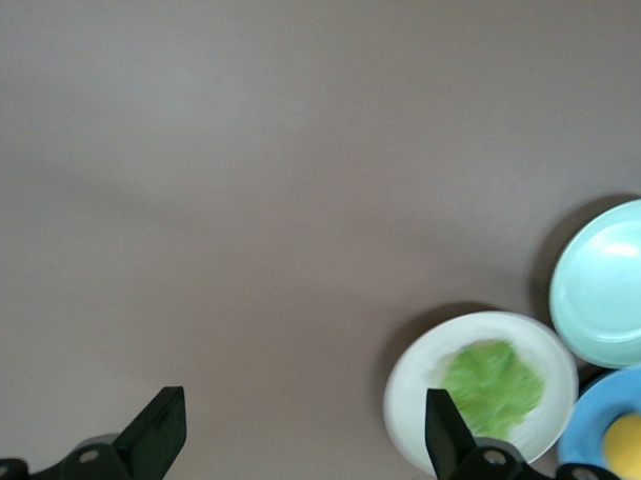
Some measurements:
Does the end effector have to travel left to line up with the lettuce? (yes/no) No.
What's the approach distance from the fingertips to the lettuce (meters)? Roughly 0.307m.
